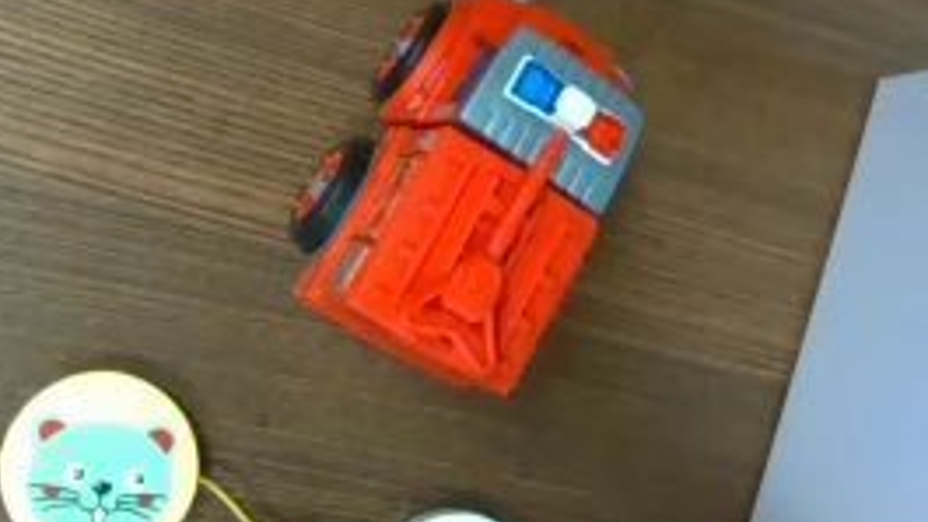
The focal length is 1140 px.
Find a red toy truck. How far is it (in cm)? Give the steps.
Position in the image: (442, 218)
Edge pixels: (387, 134), (588, 250)
Span in the image = √((588 − 387)² + (250 − 134)²) = 232 px
Physical span ≈ 5.5 cm
Depth = focal length × physical span ÷ span in the image = 1140 × 5.5 ÷ 232 = 27.0 cm
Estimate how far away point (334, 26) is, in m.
0.314
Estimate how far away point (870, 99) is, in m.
0.356
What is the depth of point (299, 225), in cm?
29.3
